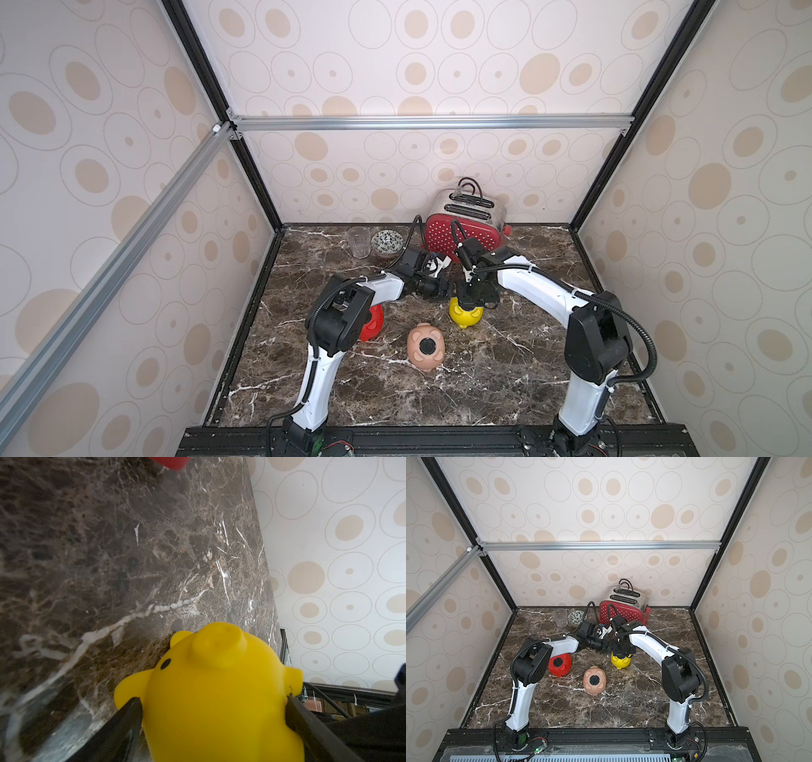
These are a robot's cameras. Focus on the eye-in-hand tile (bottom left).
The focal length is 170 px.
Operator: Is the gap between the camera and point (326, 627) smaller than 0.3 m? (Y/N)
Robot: N
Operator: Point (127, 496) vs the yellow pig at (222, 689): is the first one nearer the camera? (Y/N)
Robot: N
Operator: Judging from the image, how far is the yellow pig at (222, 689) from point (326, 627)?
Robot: roughly 65.1 cm
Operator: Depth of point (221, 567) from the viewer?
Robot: roughly 25.6 cm
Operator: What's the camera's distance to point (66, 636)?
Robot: roughly 10.0 cm
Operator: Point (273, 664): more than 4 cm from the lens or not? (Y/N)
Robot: Y
